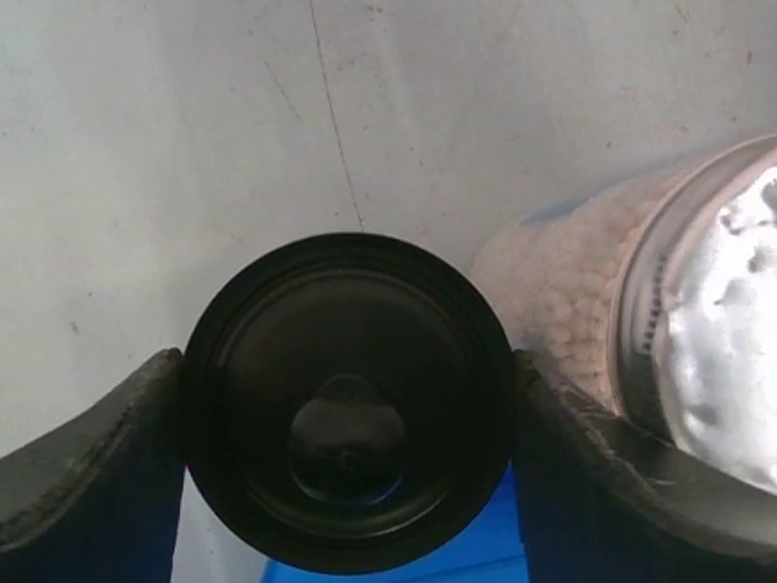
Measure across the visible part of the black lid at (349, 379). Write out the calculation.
True size ≈ 6.0 cm
Opposite edges: (349, 234), (349, 573)
Size in the image = 573 − 234 = 339 px
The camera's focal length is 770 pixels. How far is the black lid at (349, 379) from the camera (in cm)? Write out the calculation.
Distance = focal length × true size ÷ size in the image = 770 × 6.0 ÷ 339 = 13.6 cm
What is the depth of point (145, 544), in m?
0.105
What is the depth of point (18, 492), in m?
0.079
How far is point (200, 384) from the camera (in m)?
0.134
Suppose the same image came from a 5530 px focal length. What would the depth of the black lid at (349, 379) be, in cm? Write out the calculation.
Distance = focal length × true size ÷ size in the image = 5530 × 6.0 ÷ 339 = 97.9 cm
